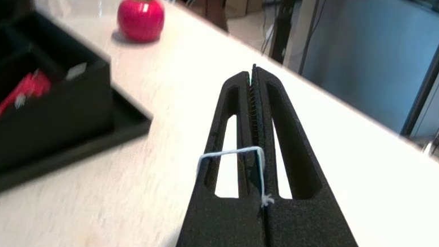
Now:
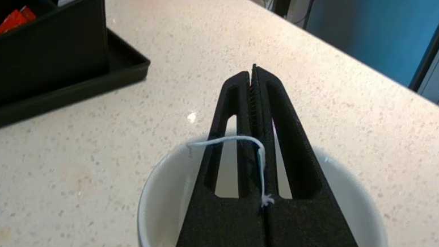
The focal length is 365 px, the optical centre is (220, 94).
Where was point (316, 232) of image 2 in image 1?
on the gripper
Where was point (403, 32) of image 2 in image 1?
[400, 62]
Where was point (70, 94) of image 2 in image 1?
[78, 153]
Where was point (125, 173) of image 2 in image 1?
[129, 232]
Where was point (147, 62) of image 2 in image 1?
[150, 117]
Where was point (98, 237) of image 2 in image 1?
out of view
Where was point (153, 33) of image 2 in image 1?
[155, 85]
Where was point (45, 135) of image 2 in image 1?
[55, 195]
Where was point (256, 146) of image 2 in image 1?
on the gripper
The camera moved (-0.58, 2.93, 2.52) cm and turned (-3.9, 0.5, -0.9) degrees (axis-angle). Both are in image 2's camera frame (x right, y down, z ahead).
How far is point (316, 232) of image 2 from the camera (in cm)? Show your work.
In image 1: it moves with the camera, so can't triangulate
Depth ≈ 7.0 cm
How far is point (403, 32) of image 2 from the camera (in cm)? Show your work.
In image 1: (400, 62)
Lens distortion: small
Without the rotation = (400, 62) rotated by (3.9, -0.5, 0.9) degrees = (398, 40)
Shift in y = 40 - 32 = 8 px, too small to triangulate
Depth ≈ 141.3 cm
